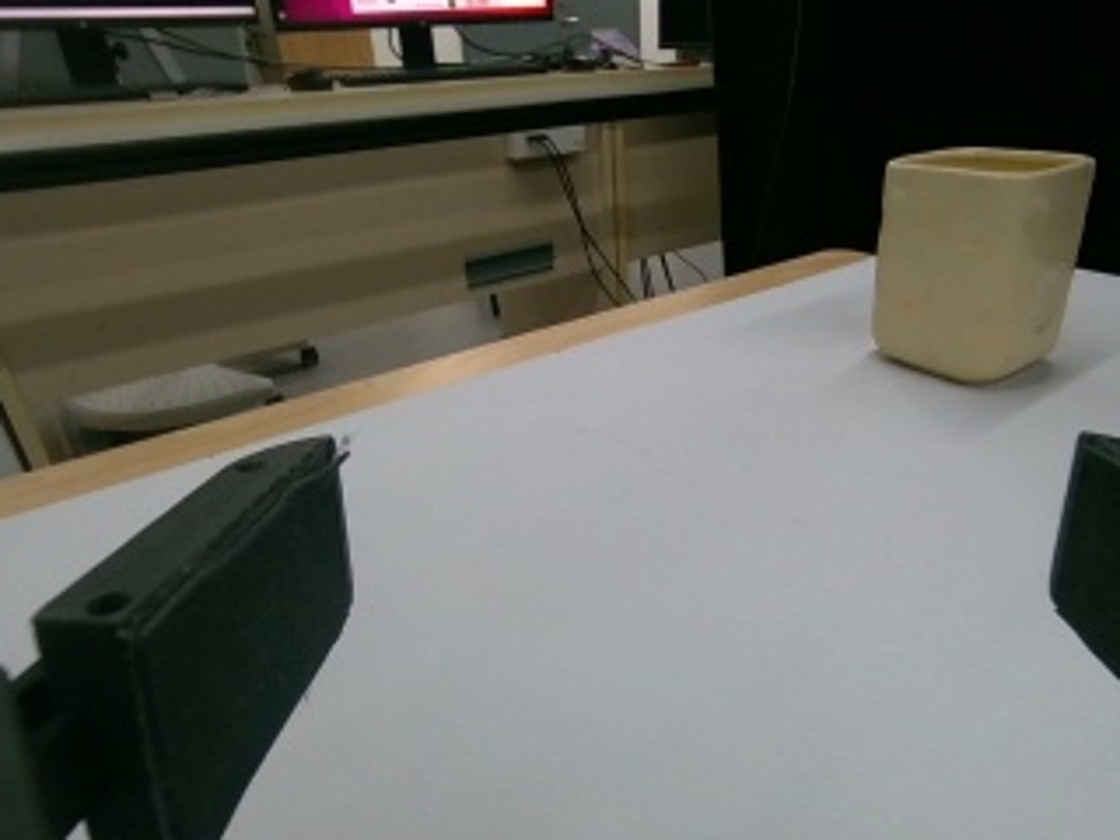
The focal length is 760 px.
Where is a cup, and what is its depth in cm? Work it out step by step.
Position in the image: (978, 264)
Opposite edges: (876, 254), (1071, 273)
Size in pixels = √((1071 − 876)² + (273 − 254)²) = 196 px
Actual size ≈ 9.8 cm
Depth = focal length × actual size / size in pixels = 760 × 9.8 / 196 = 38.0 cm
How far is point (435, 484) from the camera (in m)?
0.334
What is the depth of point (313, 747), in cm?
20.9
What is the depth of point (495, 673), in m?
0.231
